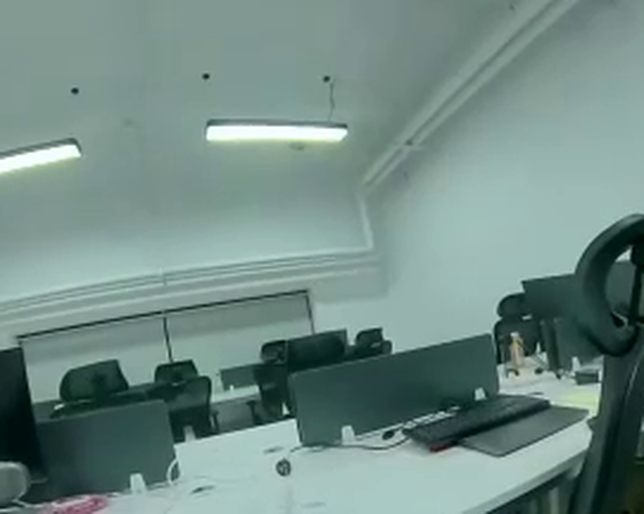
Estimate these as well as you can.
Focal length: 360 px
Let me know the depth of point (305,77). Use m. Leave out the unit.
3.19
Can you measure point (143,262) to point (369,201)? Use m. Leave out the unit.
2.67
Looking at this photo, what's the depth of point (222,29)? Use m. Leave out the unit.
2.56
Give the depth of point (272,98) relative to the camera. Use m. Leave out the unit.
3.35
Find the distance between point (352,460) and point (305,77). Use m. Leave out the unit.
3.18
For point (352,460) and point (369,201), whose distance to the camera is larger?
point (369,201)
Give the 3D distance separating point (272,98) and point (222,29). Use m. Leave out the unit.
0.86
